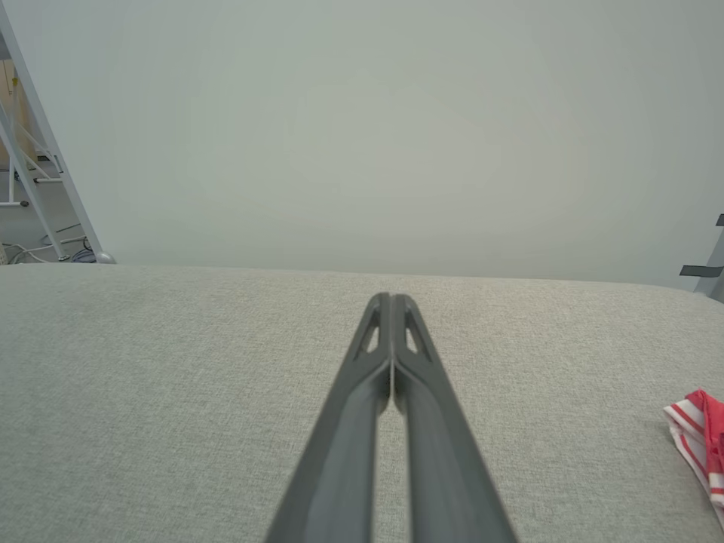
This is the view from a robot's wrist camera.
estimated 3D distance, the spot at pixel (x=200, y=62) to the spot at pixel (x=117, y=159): 27cm.
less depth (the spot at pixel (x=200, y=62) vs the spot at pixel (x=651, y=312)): The spot at pixel (x=651, y=312).
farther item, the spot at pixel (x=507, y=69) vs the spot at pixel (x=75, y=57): The spot at pixel (x=75, y=57).
